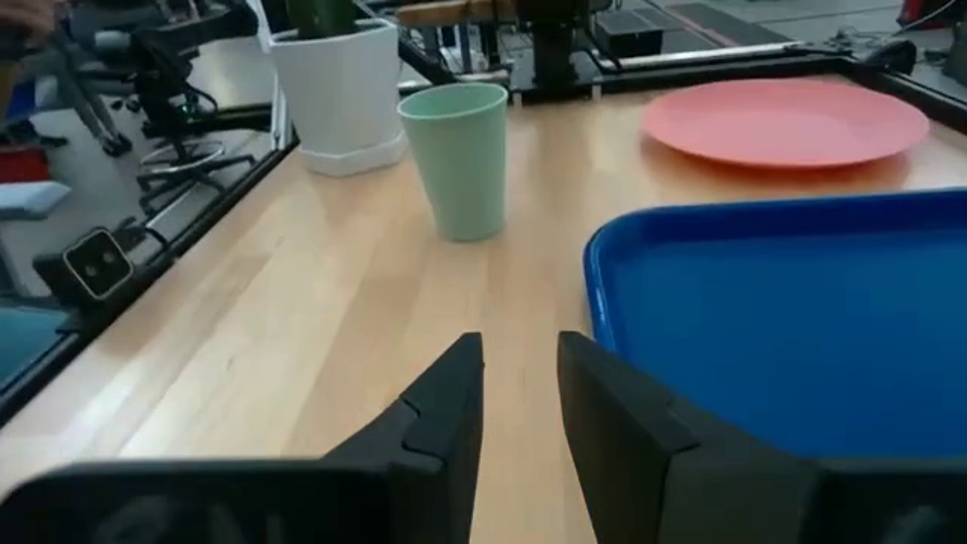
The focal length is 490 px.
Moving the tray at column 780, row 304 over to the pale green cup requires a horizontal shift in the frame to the left.
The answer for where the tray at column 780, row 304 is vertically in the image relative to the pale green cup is down.
